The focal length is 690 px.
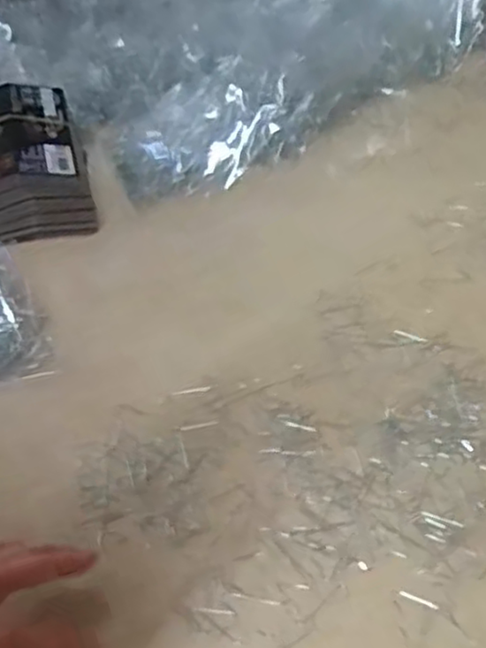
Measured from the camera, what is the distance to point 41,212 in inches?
19.45

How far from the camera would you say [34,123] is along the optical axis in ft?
1.645

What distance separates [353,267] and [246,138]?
14.3 centimetres

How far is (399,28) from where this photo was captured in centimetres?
63.4

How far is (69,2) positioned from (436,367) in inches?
17.94

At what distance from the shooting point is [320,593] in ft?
1.209

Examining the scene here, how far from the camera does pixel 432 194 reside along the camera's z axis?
580 mm

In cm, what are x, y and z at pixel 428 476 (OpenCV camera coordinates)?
(11.3, 9.3, 41.6)

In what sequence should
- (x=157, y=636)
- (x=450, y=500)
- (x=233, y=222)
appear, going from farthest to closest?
(x=233, y=222)
(x=450, y=500)
(x=157, y=636)

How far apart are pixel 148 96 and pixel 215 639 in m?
0.442

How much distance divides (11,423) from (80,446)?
1.90 inches

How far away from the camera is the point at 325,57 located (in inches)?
23.92

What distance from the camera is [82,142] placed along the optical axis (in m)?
0.591

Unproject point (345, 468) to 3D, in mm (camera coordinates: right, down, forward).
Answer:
(63, 89, 416)

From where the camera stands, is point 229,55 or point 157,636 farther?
point 229,55

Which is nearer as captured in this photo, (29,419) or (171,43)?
(29,419)

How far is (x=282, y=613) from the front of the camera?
1.191 ft

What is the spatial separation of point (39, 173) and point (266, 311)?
0.580 feet

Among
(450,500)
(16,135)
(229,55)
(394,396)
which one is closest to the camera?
(450,500)

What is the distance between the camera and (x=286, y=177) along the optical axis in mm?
588

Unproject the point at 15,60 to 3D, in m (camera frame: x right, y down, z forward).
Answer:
(-0.193, -0.221, 0.615)

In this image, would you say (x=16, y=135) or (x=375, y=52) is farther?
(x=375, y=52)

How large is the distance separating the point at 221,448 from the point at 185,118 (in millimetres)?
301
